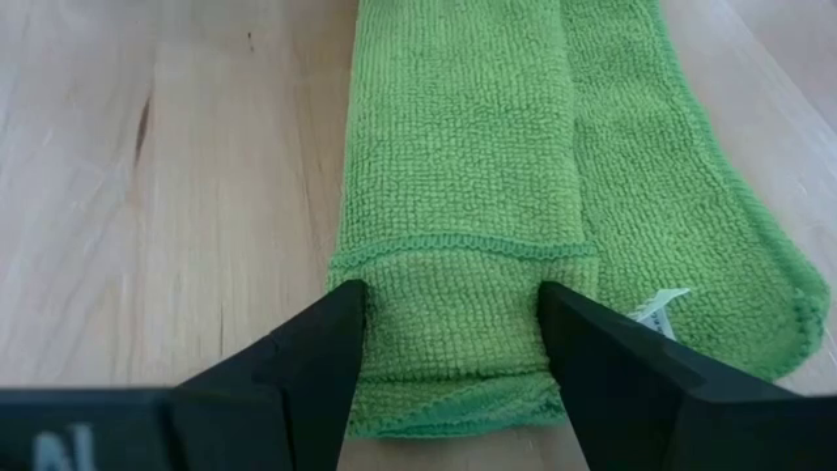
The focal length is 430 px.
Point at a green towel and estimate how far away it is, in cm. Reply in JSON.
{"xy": [539, 172], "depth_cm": 12.5}
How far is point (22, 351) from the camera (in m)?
0.106
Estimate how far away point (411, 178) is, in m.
0.122
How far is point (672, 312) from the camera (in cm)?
11.3
